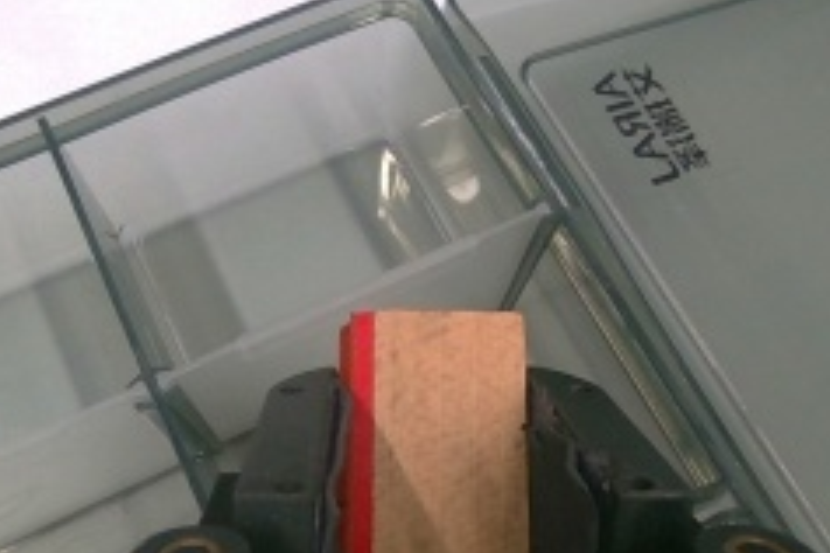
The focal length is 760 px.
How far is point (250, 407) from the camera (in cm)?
12.5
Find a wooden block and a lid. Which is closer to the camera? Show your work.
Wooden block: at (432, 362), depth: about 8.5 cm
Lid: at (814, 127), depth: about 16.0 cm
Compare the depths: 8.5 < 16.0
Closer to the camera: wooden block
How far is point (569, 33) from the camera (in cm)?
15.0
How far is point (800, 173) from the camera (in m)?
0.16
